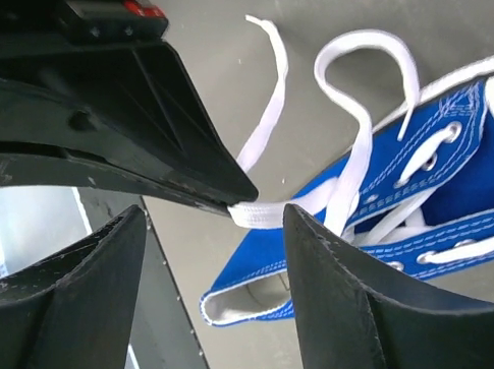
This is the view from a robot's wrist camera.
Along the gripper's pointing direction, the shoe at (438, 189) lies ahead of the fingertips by 0.030 meters.
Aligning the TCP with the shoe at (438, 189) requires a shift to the right.
